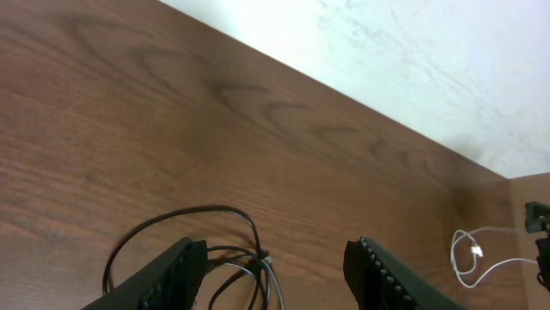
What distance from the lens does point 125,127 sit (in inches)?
13.86

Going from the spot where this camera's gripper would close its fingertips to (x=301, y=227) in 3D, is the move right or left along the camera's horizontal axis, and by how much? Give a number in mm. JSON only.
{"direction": "right", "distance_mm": 39}

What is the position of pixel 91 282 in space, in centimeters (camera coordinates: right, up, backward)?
(-19.9, -13.5, -29.6)

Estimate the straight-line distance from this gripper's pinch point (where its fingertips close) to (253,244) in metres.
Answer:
0.315

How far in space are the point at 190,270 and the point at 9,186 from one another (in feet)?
1.032

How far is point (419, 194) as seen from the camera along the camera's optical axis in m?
0.602

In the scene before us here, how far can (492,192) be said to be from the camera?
76.0 cm

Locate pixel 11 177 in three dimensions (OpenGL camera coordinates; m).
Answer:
(-0.275, -0.023, -0.286)

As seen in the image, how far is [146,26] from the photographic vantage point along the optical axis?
1.308ft

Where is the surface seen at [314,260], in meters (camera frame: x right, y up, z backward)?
(0.058, -0.164, -0.435)

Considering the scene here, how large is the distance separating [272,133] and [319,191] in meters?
0.126

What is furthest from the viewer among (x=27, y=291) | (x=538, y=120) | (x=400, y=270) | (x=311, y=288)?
(x=538, y=120)

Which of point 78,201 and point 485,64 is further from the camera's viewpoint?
point 485,64

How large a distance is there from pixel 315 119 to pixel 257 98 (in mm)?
118

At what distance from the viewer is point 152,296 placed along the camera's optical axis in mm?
63

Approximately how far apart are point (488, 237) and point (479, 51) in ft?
1.661

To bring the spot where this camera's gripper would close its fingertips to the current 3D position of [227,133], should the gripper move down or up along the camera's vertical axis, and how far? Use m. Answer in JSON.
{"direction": "up", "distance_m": 0.067}

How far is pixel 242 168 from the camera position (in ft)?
1.366

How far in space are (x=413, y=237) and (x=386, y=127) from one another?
23.2 centimetres

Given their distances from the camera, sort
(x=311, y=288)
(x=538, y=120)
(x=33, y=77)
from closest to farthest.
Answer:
(x=33, y=77) < (x=311, y=288) < (x=538, y=120)

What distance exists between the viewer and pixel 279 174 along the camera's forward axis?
445 millimetres

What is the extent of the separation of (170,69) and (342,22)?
0.260 meters

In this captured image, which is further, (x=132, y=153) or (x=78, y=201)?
(x=132, y=153)

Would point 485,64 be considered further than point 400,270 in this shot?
Yes

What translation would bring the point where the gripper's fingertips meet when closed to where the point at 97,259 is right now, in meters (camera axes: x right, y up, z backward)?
(-0.196, -0.080, -0.208)

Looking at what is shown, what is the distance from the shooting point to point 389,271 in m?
0.071

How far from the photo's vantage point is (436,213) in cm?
61.5
